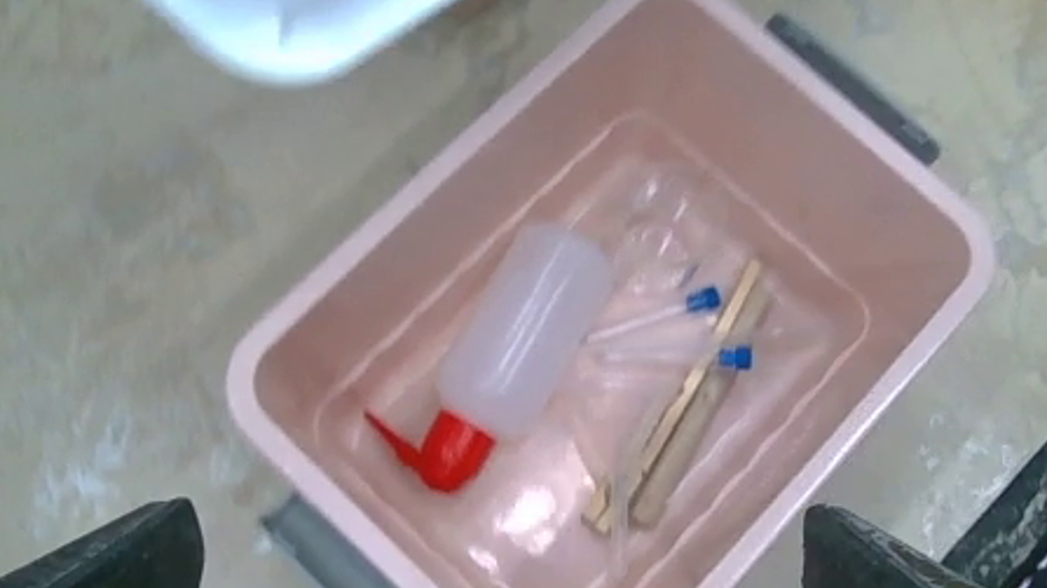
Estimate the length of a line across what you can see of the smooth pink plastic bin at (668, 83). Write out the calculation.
Physical size ≈ 28.8 cm
Edges: (387, 575), (825, 87)
Size in pixels = √((825 − 387)² + (575 − 87)²) = 656 px
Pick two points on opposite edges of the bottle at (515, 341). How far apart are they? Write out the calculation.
Physical size ≈ 15.1 cm
Edges: (409, 467), (596, 246)
Size in pixels = √((596 − 409)² + (467 − 246)²) = 289 px
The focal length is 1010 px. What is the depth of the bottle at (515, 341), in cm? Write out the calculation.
Distance from the camera = focal length × physical size ÷ size in pixels = 1010 × 15.1 ÷ 289 = 52.8 cm
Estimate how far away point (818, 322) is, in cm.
58.5
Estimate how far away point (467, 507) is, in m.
0.549
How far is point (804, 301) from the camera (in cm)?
58.6
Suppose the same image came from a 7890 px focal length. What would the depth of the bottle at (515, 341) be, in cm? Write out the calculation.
Distance from the camera = focal length × physical size ÷ size in pixels = 7890 × 15.1 ÷ 289 = 412.2 cm
